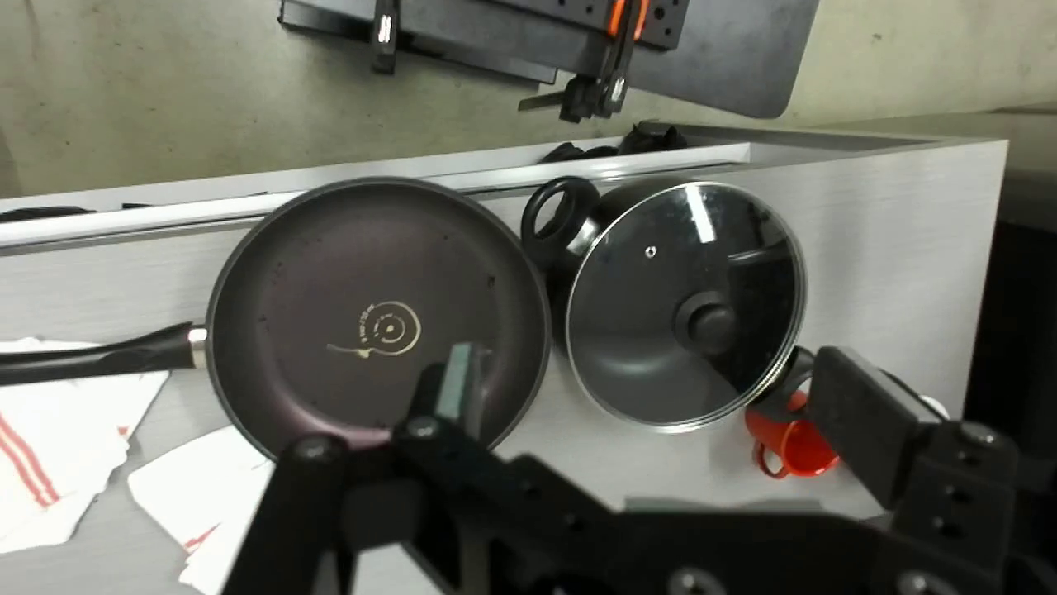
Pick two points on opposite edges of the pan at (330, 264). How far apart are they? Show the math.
Real size ≈ 22.1 cm
Opposite edges: (267, 218), (280, 452)
Apparent size = √((280 − 267)² + (452 − 218)²) = 234 px
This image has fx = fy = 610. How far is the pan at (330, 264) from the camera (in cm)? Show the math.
Distance from the camera = focal length × real size / apparent size = 610 × 22.1 / 234 = 57.6 cm
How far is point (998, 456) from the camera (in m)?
0.113
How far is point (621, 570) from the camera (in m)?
0.075
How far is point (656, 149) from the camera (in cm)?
123.6
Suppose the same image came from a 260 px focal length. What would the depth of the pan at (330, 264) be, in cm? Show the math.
Distance from the camera = focal length × real size / apparent size = 260 × 22.1 / 234 = 24.6 cm
